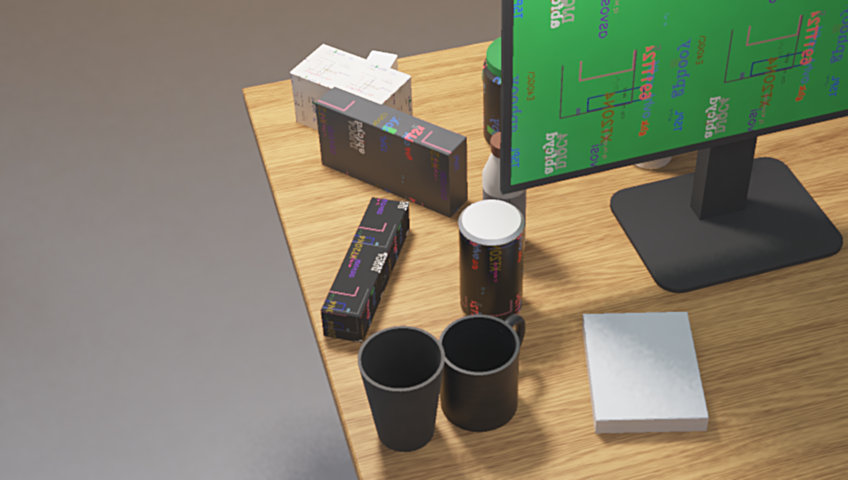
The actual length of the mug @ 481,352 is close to 0.11 m.
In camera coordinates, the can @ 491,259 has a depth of 1.32 m.
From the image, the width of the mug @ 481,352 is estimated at 0.07 m.
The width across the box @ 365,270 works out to 0.05 m.
